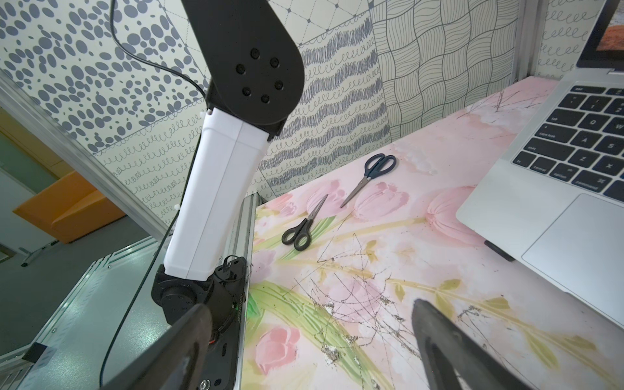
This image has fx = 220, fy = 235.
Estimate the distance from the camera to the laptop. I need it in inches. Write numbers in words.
Ten inches.
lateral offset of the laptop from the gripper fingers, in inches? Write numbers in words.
Right ten inches.
